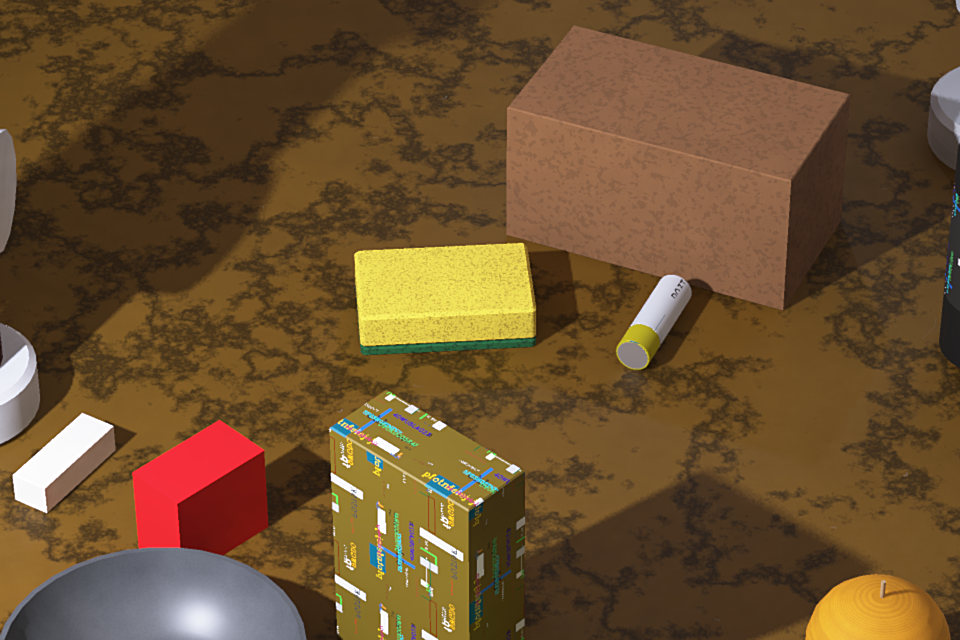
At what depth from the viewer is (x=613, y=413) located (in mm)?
2031

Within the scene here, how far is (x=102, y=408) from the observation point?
6.680 ft

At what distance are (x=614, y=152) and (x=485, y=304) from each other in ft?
0.400

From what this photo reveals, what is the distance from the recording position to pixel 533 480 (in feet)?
6.509

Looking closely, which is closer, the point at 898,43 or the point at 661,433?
the point at 661,433

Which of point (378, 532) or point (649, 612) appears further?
point (649, 612)

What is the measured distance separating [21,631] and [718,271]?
51.0cm

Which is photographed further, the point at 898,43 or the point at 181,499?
the point at 898,43

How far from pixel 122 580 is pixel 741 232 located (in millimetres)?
449

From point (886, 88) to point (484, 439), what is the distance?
0.443 metres

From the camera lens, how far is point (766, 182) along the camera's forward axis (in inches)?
80.95

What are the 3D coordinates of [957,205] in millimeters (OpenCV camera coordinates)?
(273, -65, 2007)

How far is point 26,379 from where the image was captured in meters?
2.005

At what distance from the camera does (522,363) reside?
2.068m

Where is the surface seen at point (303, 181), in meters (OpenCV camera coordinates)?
(-0.111, -0.087, 2.214)

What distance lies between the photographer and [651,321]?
206.6 centimetres

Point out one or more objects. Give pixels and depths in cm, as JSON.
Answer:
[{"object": "sponge", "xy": [445, 299], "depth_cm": 206.9}, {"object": "battery", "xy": [653, 322], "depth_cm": 206.6}]

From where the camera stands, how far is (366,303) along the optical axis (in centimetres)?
206.7
